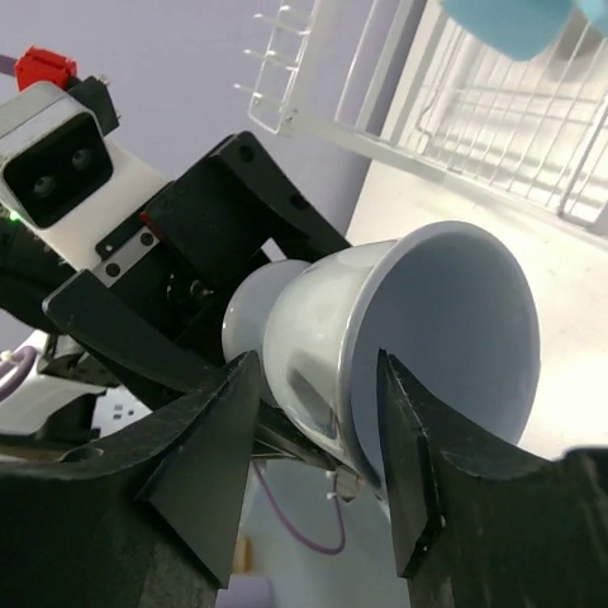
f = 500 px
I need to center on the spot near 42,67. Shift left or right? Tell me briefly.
Left, that's it.

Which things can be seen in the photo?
A white cup-like vessel, a robot arm with a black gripper and a camera, black gripper fingers in the foreground, a white wire rack, light blue dishware and a purple cable are in view.

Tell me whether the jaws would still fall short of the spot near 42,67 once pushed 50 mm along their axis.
Yes.

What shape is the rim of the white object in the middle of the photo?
Round, like a circle

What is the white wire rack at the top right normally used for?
It is normally used for holding dishes while they drain and dry.

